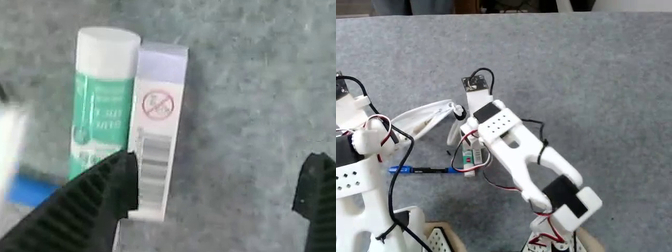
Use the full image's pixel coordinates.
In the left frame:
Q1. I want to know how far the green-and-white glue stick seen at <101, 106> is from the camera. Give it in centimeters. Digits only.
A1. 13.9

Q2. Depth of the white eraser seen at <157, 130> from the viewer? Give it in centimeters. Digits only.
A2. 14.2

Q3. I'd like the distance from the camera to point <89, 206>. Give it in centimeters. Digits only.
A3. 10.8

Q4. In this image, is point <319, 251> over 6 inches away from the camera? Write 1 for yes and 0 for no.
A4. 0

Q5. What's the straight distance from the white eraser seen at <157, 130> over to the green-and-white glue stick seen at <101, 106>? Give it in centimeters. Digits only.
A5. 1.9

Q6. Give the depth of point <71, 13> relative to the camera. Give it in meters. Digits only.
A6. 0.144

